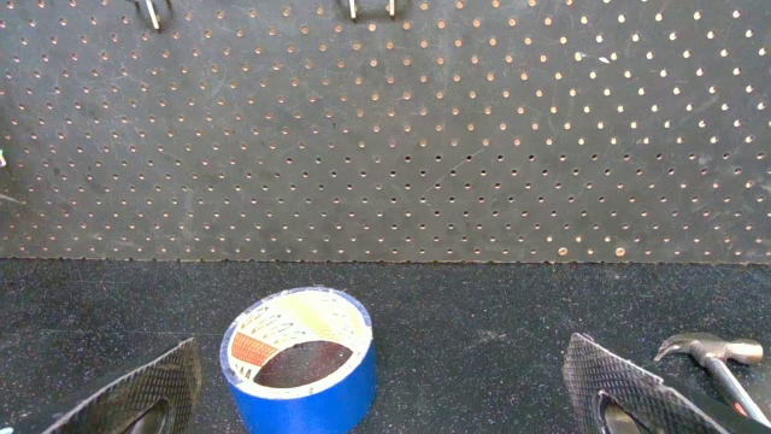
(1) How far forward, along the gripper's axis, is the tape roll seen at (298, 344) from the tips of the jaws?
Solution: Roughly 0.144 m
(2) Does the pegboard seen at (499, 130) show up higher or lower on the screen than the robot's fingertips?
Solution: Higher
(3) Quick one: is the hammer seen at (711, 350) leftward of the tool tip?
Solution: No
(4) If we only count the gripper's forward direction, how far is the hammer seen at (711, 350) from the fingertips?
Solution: Roughly 0.118 m
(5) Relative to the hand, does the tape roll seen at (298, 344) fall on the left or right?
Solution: Left
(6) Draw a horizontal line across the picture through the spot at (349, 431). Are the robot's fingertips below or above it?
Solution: Above
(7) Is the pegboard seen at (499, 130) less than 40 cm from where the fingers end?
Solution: Yes
